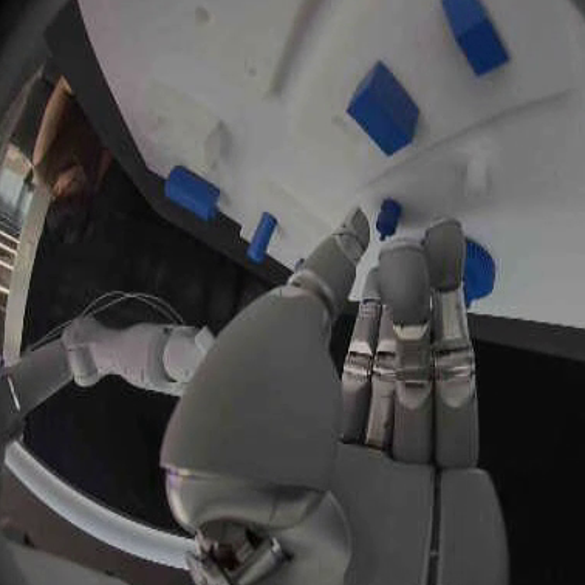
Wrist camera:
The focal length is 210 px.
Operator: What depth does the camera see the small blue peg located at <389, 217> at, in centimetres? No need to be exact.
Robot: 12 centimetres
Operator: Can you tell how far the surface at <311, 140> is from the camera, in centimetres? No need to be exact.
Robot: 10 centimetres
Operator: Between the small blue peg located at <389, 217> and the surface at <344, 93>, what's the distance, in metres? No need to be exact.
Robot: 0.07 metres
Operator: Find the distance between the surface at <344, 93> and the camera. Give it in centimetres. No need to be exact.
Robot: 7 centimetres
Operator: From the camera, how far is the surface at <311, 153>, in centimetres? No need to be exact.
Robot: 12 centimetres
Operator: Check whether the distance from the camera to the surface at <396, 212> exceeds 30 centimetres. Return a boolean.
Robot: false
